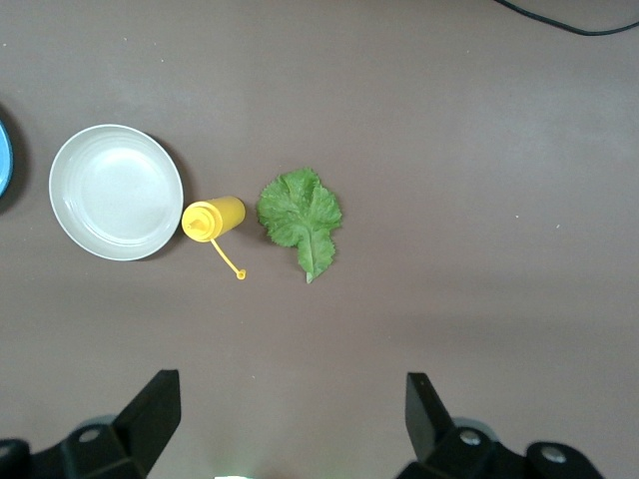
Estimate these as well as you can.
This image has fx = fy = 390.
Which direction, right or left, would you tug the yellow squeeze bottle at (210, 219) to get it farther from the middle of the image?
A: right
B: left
B
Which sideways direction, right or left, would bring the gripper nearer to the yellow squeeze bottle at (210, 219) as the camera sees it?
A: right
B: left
B
